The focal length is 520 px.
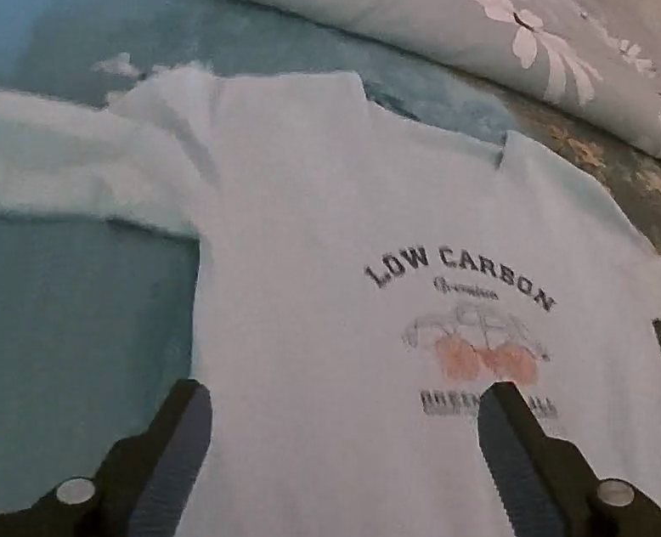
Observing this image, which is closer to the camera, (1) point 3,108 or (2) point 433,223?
(1) point 3,108

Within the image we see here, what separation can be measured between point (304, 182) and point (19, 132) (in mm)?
166

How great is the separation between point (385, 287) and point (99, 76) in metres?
0.234

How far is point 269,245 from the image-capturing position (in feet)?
0.878

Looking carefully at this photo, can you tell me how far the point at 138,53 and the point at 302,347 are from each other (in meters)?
0.254

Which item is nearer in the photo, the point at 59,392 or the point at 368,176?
the point at 59,392

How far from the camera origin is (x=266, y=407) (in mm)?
213

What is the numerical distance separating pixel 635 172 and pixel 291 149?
0.467 m

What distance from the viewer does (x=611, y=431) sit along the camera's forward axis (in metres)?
0.277

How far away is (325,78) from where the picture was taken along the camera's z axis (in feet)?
1.240

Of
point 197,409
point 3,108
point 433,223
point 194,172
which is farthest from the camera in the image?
point 433,223

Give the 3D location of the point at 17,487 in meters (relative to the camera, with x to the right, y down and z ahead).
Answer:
(-0.115, 0.081, 0.155)

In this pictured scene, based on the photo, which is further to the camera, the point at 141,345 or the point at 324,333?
the point at 324,333

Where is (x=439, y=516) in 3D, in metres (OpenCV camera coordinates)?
(0.047, 0.109, 0.208)

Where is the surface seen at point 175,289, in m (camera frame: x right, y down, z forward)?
(-0.072, 0.010, 0.236)

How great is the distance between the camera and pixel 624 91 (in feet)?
1.868

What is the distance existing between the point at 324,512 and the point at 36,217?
191mm

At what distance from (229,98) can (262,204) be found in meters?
0.099

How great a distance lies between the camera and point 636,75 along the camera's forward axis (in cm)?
69.2

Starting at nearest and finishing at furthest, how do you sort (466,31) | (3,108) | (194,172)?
(3,108) → (194,172) → (466,31)

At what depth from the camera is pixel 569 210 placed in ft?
1.343

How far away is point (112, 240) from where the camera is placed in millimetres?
239

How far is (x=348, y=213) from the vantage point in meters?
0.308
